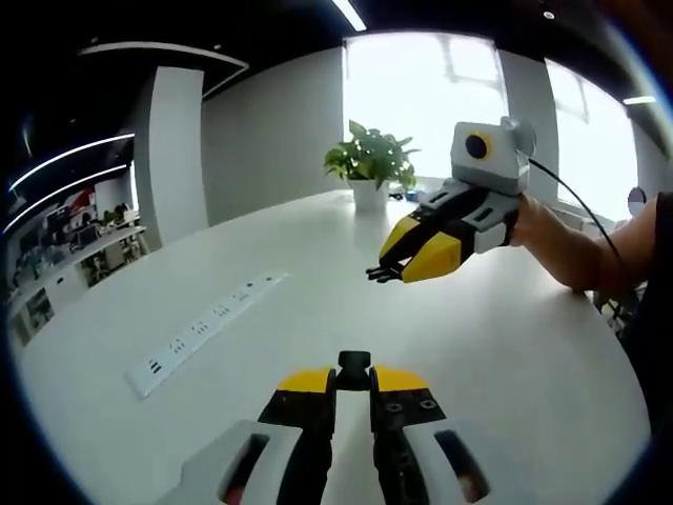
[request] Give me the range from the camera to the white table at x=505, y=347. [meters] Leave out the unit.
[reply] 0.191
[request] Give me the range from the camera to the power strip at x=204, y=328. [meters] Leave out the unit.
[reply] 0.237
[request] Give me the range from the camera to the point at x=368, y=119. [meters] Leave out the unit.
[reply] 1.968
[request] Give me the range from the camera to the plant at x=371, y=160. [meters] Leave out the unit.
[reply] 0.721
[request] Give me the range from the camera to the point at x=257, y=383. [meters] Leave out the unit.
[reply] 0.173
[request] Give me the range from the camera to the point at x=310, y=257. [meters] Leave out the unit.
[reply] 0.445
